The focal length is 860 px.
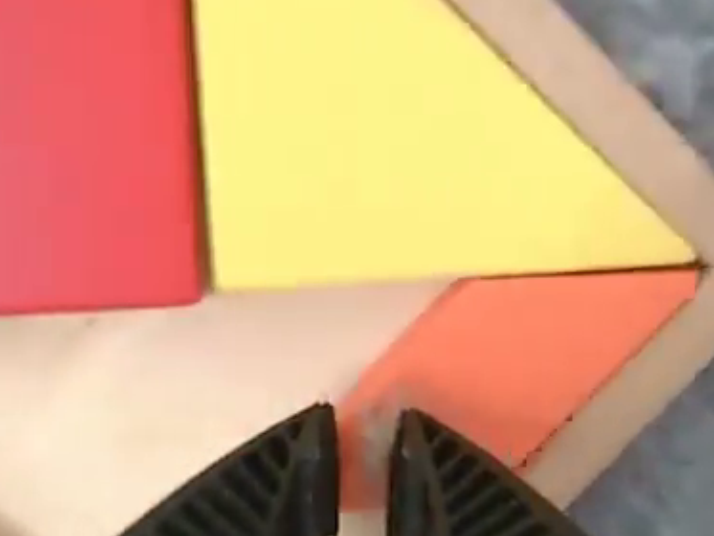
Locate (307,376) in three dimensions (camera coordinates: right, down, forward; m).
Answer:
(-0.008, 0.016, 0.130)

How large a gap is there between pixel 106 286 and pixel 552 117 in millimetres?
65

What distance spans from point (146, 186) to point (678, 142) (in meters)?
0.074

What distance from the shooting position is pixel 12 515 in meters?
0.131

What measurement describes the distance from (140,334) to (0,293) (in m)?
0.020

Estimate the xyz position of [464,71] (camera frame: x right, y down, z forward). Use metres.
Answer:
(0.014, -0.026, 0.117)

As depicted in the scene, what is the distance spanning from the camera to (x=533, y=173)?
11.9 cm

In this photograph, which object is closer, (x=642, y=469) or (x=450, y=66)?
(x=450, y=66)

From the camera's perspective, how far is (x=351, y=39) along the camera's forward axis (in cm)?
11.5

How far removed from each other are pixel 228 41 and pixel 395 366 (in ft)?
0.165

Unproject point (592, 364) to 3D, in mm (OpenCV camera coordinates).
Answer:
(35, 14, 125)

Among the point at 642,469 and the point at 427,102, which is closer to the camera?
the point at 427,102

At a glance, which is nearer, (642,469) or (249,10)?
(249,10)

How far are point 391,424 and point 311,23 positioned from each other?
57 millimetres

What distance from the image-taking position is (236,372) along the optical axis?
0.426ft

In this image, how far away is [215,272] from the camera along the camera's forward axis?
11.9 centimetres

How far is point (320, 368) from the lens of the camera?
0.130 m

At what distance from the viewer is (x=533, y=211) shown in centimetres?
12.0

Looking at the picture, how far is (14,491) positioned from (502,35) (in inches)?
3.80

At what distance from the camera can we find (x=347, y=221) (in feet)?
0.390

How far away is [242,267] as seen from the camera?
119 mm
